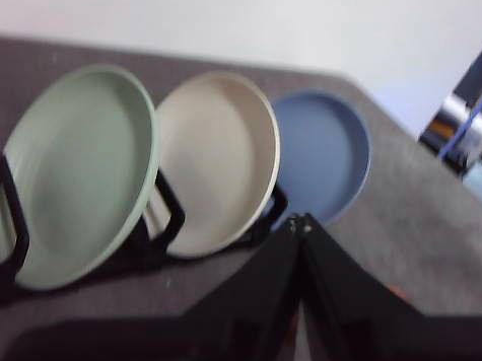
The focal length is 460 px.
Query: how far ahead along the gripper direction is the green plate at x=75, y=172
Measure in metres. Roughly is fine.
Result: 0.28 metres
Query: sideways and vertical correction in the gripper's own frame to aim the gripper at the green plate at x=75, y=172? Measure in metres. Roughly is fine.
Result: left: 0.21 metres, down: 0.11 metres
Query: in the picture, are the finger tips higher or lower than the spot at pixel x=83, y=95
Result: lower
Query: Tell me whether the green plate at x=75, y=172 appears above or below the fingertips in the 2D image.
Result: above
